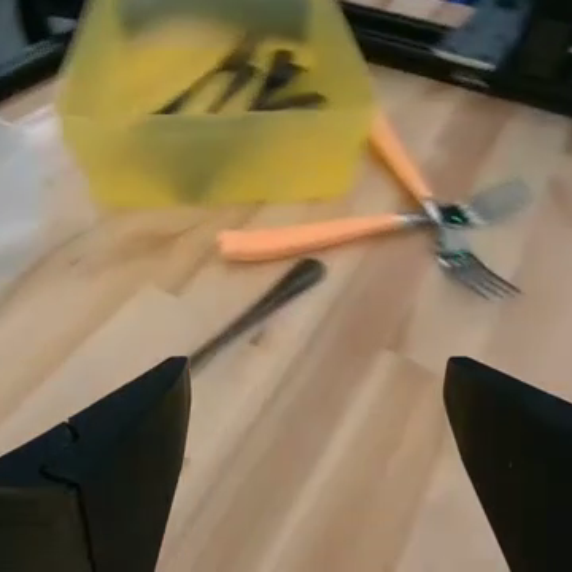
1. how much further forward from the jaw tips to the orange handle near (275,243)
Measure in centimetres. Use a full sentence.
The approach depth from the fingertips to the orange handle near (275,243) is about 19.0 cm.
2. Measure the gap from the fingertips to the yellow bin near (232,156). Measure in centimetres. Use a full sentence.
Distance from the claw tips to the yellow bin near (232,156) is estimated at 22.1 cm.
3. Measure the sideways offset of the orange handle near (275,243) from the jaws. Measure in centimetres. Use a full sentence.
To be in line with the orange handle near (275,243), the fingertips should slide 0.9 cm to the left.
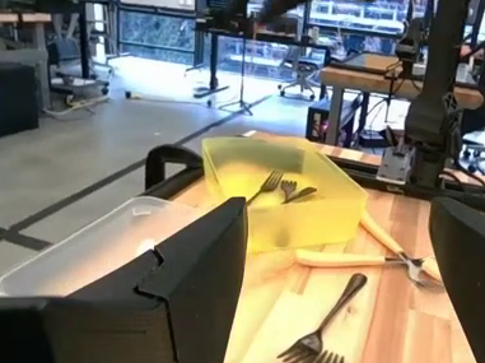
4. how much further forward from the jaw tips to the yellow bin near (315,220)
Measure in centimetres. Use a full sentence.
The approach depth from the fingertips to the yellow bin near (315,220) is about 36.0 cm.
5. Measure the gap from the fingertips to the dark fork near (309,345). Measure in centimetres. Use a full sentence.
Distance from the claw tips to the dark fork near (309,345) is estimated at 30.5 cm.
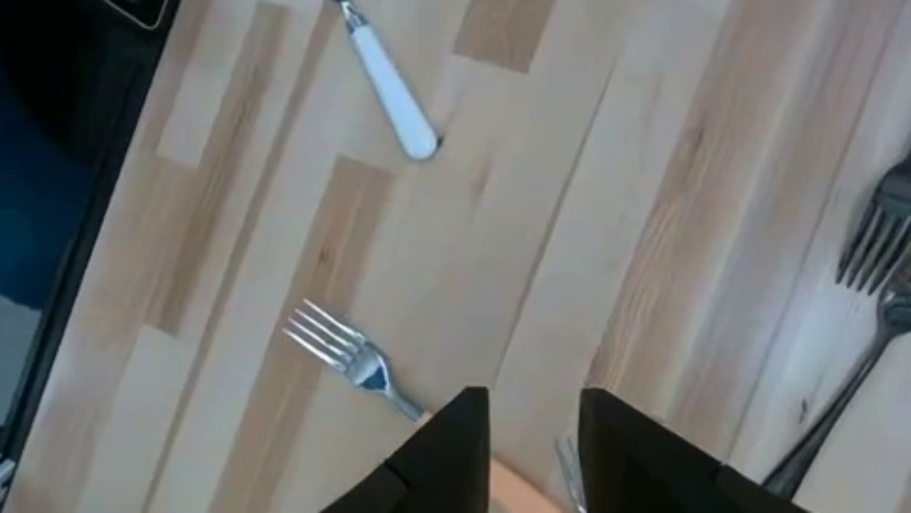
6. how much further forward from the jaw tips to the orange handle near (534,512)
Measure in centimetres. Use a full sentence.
The approach depth from the fingertips to the orange handle near (534,512) is about 15.6 cm.
